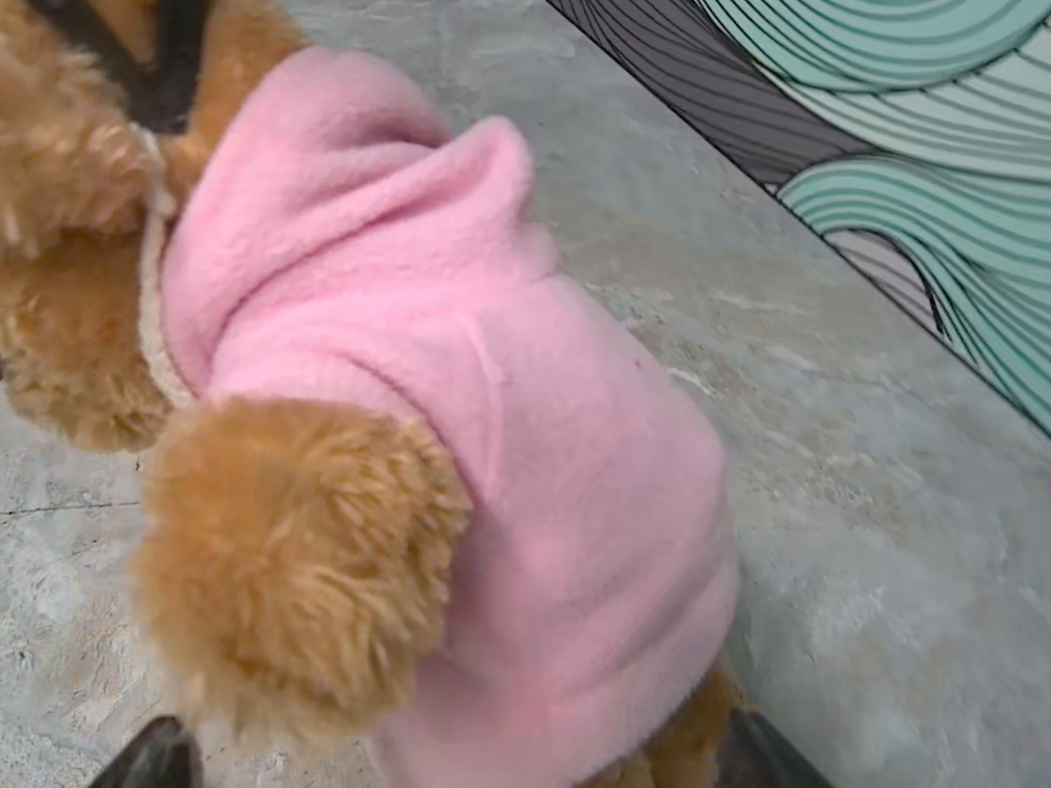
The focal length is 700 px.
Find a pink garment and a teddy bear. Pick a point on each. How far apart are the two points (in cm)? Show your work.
Pink garment: pixel (361, 266), depth ~ 15.3 cm
Teddy bear: pixel (430, 565), depth ~ 11.4 cm
Difference across the image ~ 5.2 cm
Depth difference = 15.3 - 11.4 = 3.9 cm
Straight-line distance = sqrt(difference across the image**2 + depth difference**2) = sqrt(5.2**2 + 3.9**2) = 6.5 cm
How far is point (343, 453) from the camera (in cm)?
11.6
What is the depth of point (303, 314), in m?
0.149
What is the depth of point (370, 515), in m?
0.110
